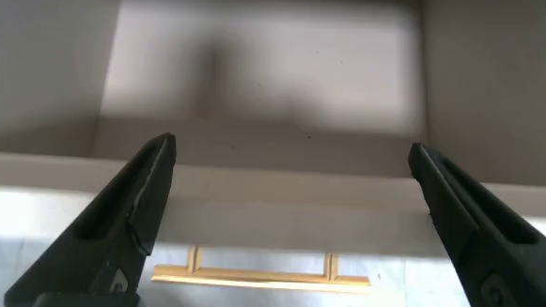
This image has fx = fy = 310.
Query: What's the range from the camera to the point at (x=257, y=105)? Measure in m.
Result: 0.306 meters.
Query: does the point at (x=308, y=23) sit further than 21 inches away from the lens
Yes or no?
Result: No.
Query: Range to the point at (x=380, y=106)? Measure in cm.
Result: 30.9 centimeters.
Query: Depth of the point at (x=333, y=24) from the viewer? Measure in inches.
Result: 12.6 inches.
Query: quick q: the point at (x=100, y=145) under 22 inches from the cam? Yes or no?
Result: Yes.
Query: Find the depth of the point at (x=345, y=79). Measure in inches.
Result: 12.3 inches.
